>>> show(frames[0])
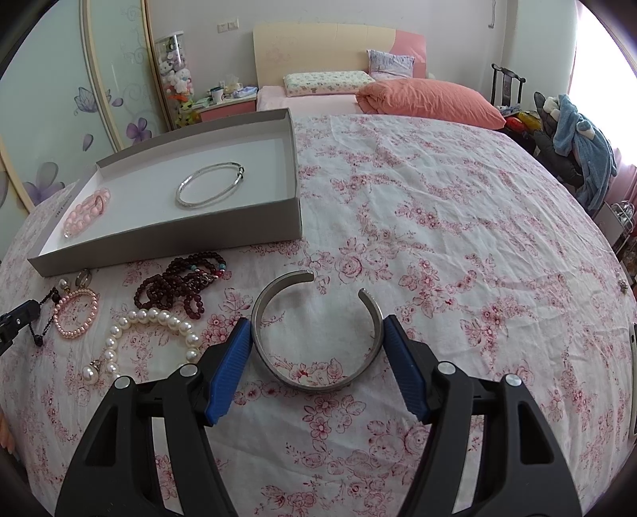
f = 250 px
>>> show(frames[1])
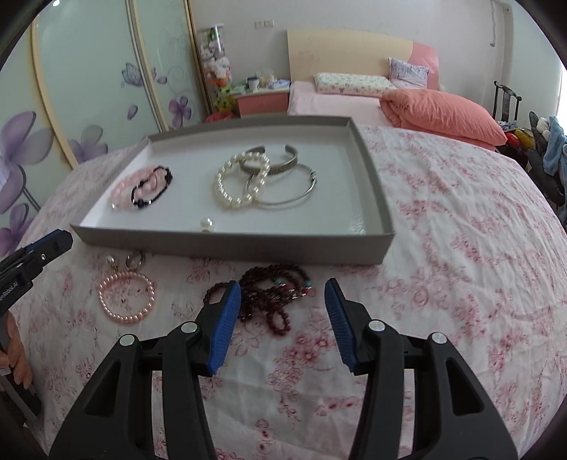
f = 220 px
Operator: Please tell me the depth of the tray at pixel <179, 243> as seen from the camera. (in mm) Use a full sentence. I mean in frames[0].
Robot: The tray at pixel <179, 243> lies at roughly 149 millimeters from the camera.
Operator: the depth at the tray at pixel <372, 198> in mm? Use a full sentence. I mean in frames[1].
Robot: The camera sees the tray at pixel <372, 198> at a depth of 171 millimeters.
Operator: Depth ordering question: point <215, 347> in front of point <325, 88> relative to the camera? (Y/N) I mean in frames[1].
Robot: Y
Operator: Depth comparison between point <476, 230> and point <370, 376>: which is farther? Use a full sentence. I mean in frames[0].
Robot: Between point <476, 230> and point <370, 376>, the more distant from the lens is point <476, 230>.
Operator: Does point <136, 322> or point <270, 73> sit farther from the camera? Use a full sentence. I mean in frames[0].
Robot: Of point <136, 322> and point <270, 73>, the one with the larger depth is point <270, 73>.
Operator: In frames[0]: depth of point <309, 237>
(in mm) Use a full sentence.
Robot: The distance from the camera to point <309, 237> comes out to 169 millimeters.
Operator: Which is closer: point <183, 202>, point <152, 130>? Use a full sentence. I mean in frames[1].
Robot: Of point <183, 202> and point <152, 130>, the camera is closer to point <183, 202>.
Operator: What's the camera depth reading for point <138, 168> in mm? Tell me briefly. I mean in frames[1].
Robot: The camera is separated from point <138, 168> by 284 millimeters.
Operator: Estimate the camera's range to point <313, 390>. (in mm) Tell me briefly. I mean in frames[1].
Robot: The camera sees point <313, 390> at a depth of 98 millimeters.
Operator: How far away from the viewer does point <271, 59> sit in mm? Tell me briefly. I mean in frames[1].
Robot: In camera coordinates, point <271, 59> has a depth of 1592 millimeters.
